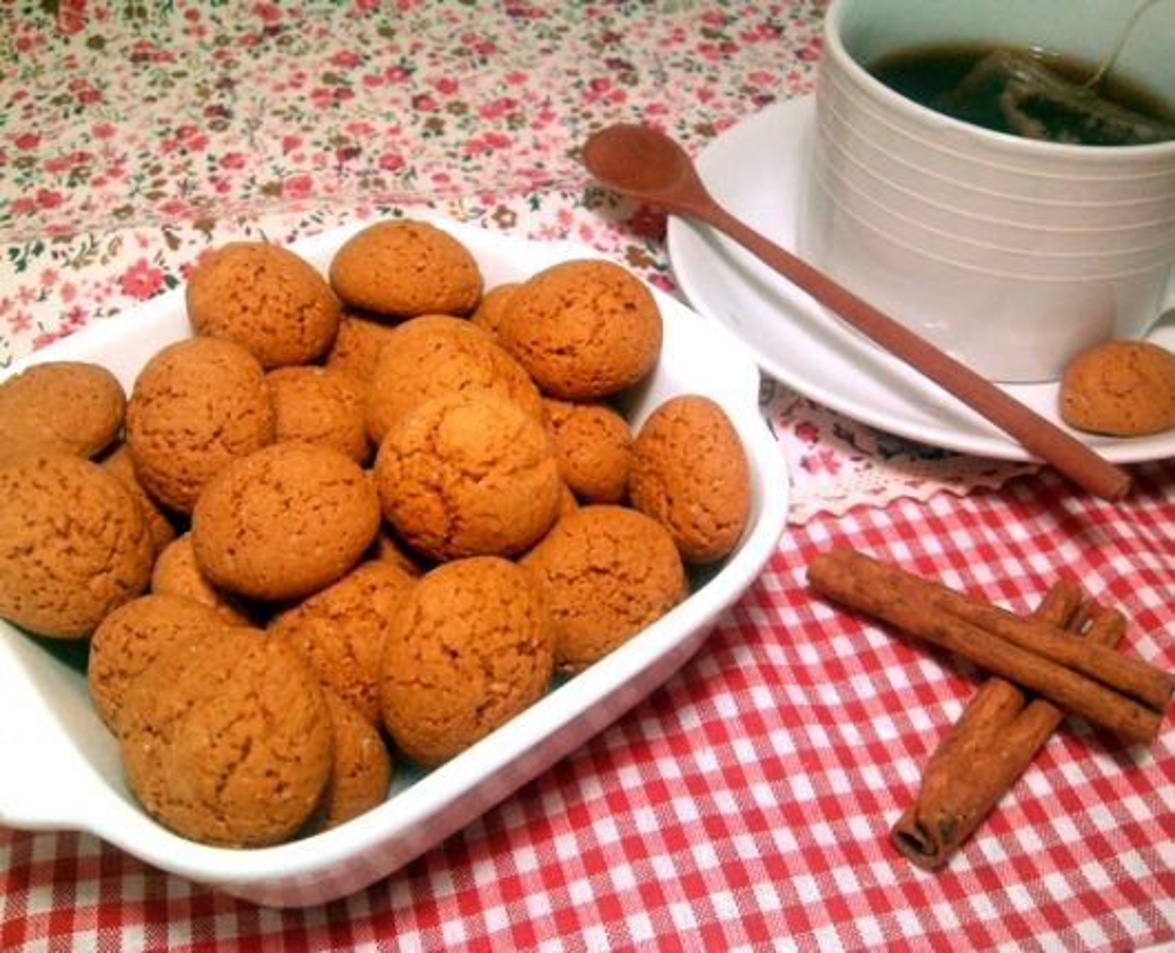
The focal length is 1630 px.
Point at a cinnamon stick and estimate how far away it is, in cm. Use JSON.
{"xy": [985, 643], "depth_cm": 34.9}
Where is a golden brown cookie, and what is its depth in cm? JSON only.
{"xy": [227, 739], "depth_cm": 27.7}
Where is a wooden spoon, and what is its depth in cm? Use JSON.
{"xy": [690, 196], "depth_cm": 42.8}
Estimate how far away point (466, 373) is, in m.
0.326
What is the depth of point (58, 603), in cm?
29.9
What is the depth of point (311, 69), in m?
0.521
